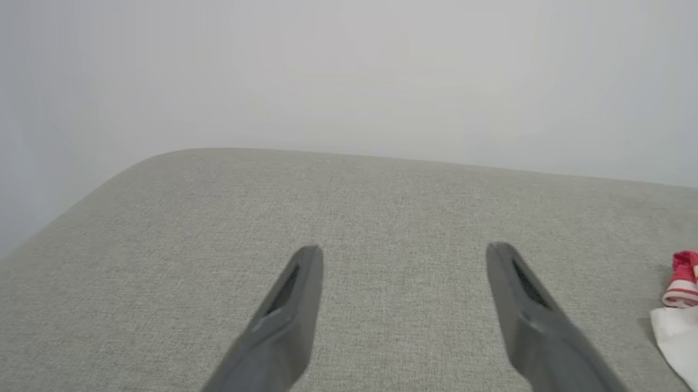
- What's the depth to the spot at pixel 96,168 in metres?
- About 0.726 meters.
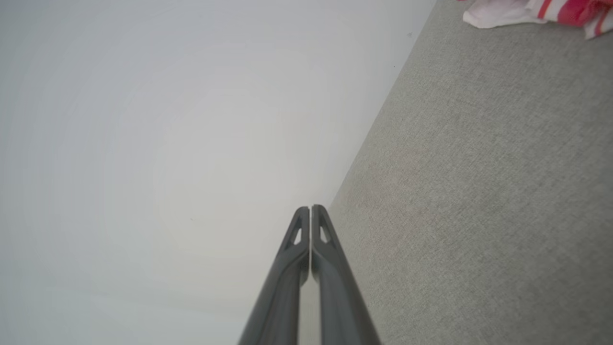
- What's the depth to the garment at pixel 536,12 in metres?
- About 0.146 meters.
